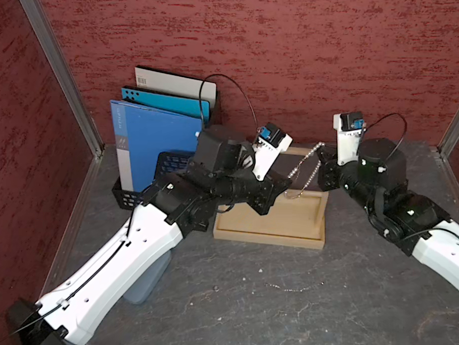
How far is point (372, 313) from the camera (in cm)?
88.2
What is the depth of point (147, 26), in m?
0.94
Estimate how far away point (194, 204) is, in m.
0.49
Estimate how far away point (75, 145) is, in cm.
114.2
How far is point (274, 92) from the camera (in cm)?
109.9
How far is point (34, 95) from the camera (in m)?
0.93
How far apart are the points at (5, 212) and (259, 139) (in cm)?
62.0
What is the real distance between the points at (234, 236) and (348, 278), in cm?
32.4
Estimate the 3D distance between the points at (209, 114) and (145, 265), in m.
0.53
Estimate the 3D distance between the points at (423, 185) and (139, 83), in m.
0.91
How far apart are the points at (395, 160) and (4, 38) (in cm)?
86.1
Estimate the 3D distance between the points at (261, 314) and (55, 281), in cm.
55.7
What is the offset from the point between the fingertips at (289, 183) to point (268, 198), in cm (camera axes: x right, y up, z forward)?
-4.3, -2.5, -9.7
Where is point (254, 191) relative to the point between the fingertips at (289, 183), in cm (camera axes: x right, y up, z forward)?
-6.8, -1.4, -9.0
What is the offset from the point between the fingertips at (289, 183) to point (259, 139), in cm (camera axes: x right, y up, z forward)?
-5.9, 7.2, -9.8
